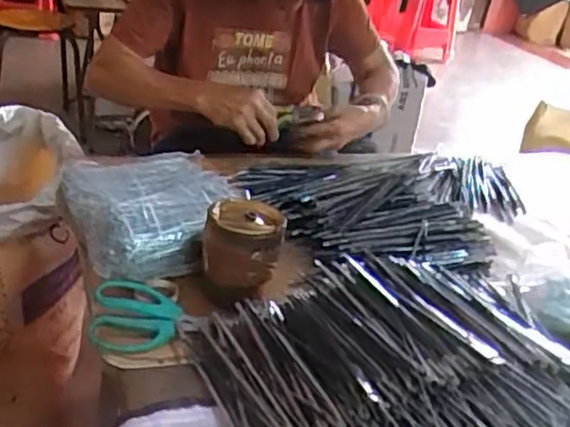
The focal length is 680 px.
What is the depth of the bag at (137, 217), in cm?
85.1
